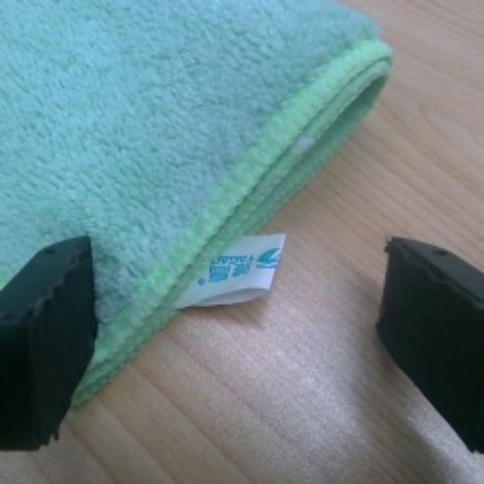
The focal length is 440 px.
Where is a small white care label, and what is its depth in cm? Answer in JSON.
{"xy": [234, 279], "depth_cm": 10.1}
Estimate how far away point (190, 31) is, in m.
0.091
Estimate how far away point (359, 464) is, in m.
0.092
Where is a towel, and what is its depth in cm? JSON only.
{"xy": [122, 122], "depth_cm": 10.9}
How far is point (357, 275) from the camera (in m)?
0.110
